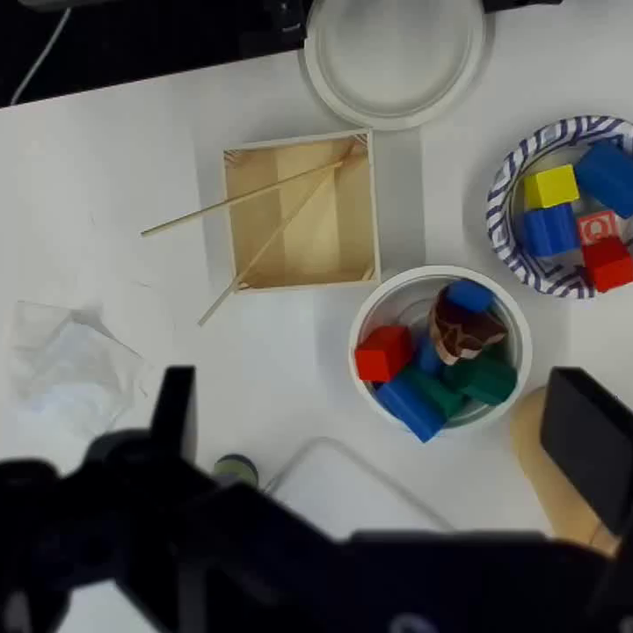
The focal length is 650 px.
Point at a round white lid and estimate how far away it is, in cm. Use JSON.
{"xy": [396, 53], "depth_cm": 56.6}
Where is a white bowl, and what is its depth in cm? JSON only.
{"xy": [426, 272], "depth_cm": 54.4}
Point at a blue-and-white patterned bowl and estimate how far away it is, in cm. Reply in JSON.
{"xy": [501, 214], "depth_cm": 56.2}
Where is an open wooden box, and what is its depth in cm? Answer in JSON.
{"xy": [336, 237], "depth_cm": 61.3}
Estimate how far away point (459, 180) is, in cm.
58.2
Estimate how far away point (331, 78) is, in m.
0.577
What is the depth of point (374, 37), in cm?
56.7
